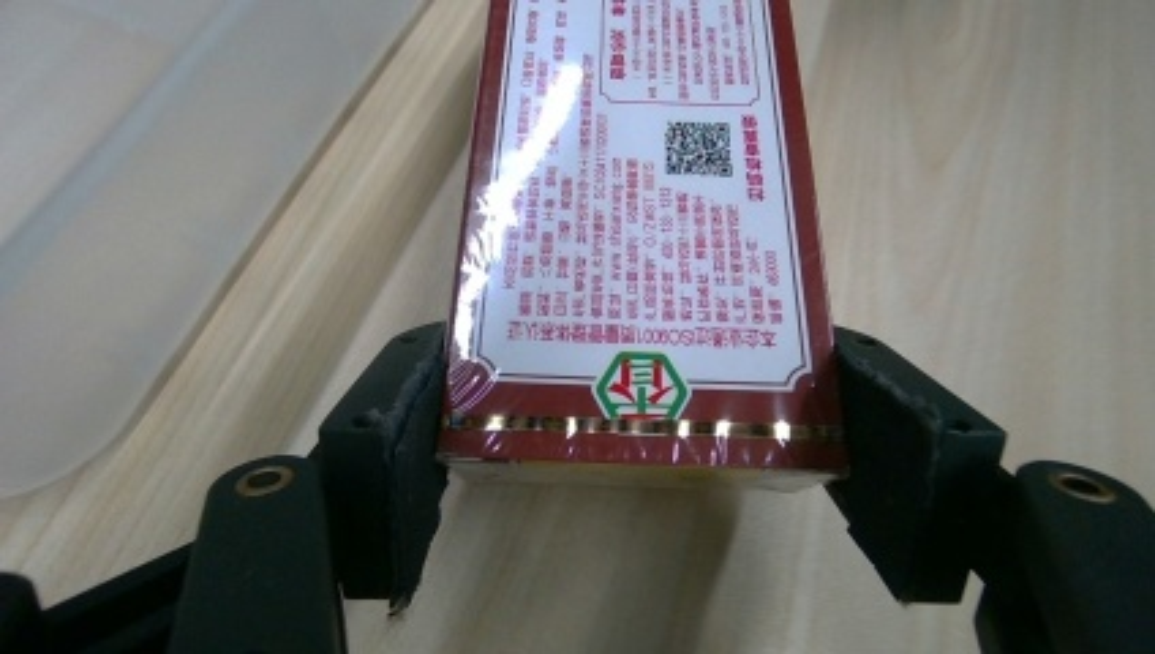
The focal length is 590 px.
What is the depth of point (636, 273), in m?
0.08
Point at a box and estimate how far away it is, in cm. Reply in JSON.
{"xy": [638, 347], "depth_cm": 7.8}
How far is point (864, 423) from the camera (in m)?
0.07
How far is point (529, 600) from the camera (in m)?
0.11
